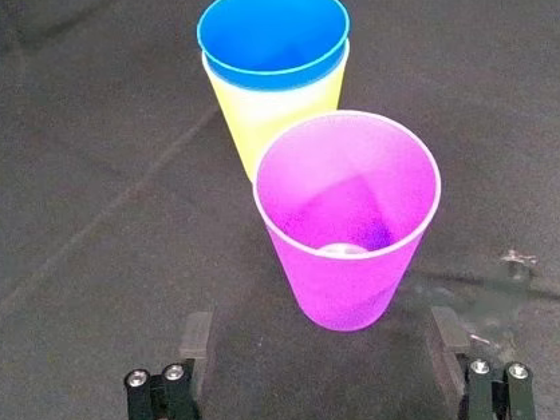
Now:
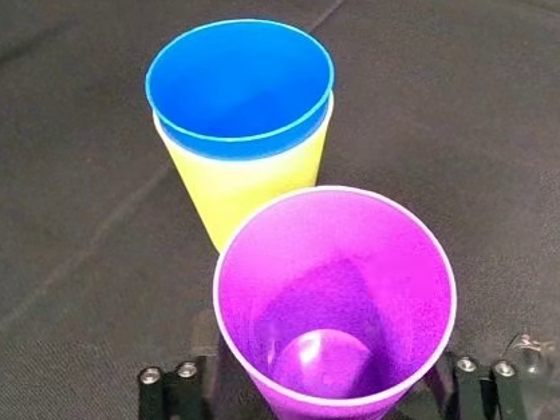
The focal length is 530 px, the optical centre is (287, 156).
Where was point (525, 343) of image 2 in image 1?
[511, 256]
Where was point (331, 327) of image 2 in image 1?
[348, 239]
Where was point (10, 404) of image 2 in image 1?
[85, 296]
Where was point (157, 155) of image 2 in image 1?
[199, 107]
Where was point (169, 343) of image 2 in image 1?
[212, 252]
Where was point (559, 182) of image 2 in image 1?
[552, 129]
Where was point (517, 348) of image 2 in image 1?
[504, 260]
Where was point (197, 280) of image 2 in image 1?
[234, 204]
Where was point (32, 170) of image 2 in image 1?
[94, 118]
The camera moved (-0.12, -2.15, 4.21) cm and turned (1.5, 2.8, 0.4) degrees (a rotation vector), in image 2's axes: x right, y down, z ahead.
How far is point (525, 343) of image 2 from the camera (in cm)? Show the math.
Same point in image 1: (511, 256)
Lens distortion: small
With the camera's turn undone = (511, 256) rotated by (-1.5, -2.8, -0.4) degrees = (483, 267)
Shift in y = 267 - 343 = -76 px
Pixels from centre = 267 - 156 = 111 px
Depth = (focal length * move down - pixels from centre * move ahead) / shift = (530 * (-2.15) - 111 * 4.21) / (-76) = (-1139.5 - 467.31) / (-76) = -1606.81 / (-76) = 21.1 cm
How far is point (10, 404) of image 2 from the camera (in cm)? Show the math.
Same point in image 1: (85, 296)
Lens distortion: small
With the camera's turn undone = (85, 296) rotated by (-1.5, -2.8, -0.4) degrees = (54, 316)
Shift in y = 316 - 404 = -88 px
Pixels from centre = 316 - 156 = 160 px
Depth = (focal length * move down - pixels from centre * move ahead) / shift = (530 * (-2.15) - 160 * 4.21) / (-88) = (-1139.5 - 673.6) / (-88) = -1813.1 / (-88) = 20.6 cm
